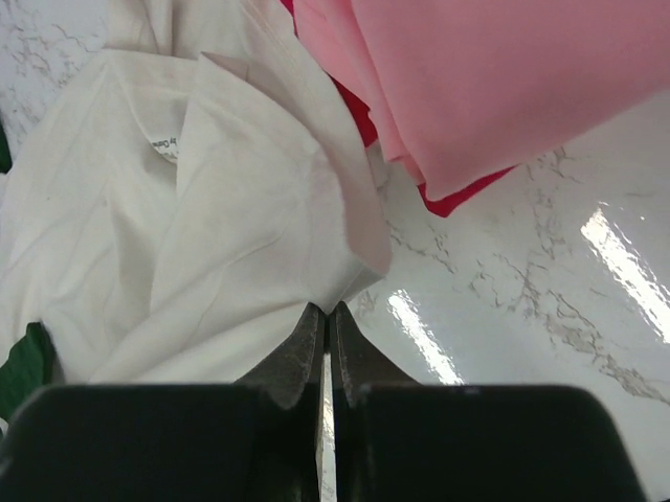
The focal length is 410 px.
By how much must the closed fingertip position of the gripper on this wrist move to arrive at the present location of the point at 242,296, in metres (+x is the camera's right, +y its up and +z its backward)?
(-0.057, -0.008, -0.116)

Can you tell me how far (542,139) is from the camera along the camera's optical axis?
140mm

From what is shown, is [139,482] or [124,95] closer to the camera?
[139,482]

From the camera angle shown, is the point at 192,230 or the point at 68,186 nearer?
the point at 192,230

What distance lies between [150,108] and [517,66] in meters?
0.26

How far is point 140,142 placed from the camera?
0.31 m

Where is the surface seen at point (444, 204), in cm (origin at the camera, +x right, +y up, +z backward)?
(5.1, 2.2, -18.6)

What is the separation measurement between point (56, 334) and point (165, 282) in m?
0.22

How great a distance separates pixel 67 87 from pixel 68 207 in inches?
4.38

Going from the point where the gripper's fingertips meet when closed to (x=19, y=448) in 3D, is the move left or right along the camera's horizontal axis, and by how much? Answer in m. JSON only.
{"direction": "left", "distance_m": 0.022}

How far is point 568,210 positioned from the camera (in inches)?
8.02

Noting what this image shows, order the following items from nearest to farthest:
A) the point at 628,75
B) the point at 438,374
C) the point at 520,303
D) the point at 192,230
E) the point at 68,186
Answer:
the point at 628,75, the point at 520,303, the point at 438,374, the point at 192,230, the point at 68,186

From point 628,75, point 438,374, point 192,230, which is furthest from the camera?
point 192,230

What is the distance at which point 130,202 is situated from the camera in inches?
13.13

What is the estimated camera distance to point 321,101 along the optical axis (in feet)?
0.84

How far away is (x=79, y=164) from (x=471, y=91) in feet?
1.23

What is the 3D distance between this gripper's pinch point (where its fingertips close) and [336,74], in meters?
0.12

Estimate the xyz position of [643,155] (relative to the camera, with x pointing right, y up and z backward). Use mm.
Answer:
(144, 45, -187)

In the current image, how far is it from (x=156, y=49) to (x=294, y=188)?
0.509 feet

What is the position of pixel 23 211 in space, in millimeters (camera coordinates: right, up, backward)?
(-328, 43, -429)

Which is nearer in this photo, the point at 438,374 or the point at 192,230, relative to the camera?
the point at 438,374

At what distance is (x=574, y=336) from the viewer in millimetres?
209

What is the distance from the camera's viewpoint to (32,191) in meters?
0.42

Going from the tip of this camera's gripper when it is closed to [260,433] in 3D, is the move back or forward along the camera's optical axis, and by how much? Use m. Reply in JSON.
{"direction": "back", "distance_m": 0.113}

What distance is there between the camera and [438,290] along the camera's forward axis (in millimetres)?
240

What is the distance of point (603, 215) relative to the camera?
19.7 cm
